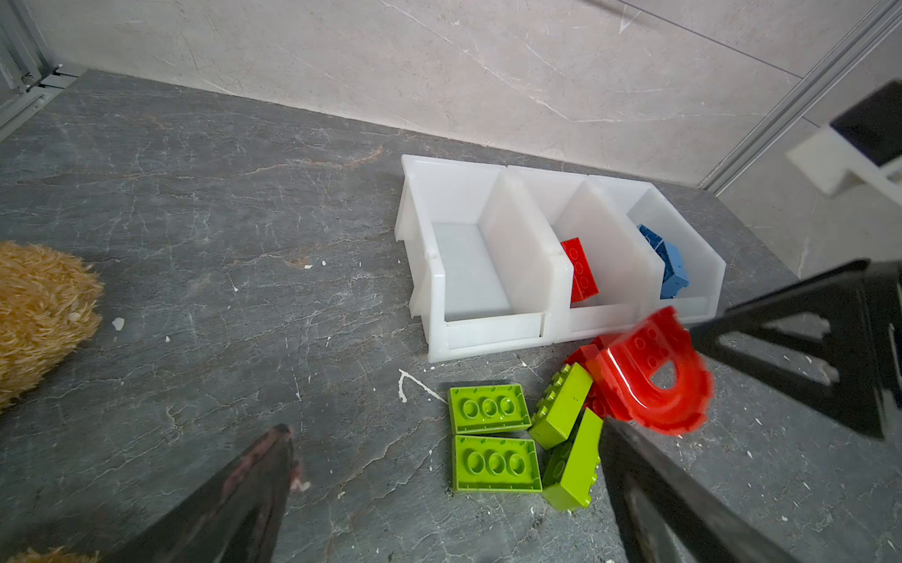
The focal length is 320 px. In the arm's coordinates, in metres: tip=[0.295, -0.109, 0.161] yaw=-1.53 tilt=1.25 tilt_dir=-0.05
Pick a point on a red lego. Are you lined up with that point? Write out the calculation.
Red lego: at (584, 282)
Where the gripper would land if it went straight down: (385, 526)
Gap right in the image ≈ 0.187 m
Gap up in the image ≈ 0.202 m
Image right, in the arm's axes = (cos(yaw), sin(yaw)) = (cos(-1.53), sin(-1.53)) = (0.041, -0.999)
Image up, in the arm's axes = (-sin(yaw), cos(yaw)) = (0.999, 0.041)
Move = gap right × image right + gap up × image up = 0.187 × (0.041, -0.999) + 0.202 × (0.999, 0.041) = (0.209, -0.179) m
New position = tip + move = (0.295, -0.109) + (0.209, -0.179) = (0.504, -0.288) m
Length of the move = √(0.209² + (-0.179)²) = 0.275 m
Lined up (within 0.02 m)? 0.275 ≥ 0.02, so no
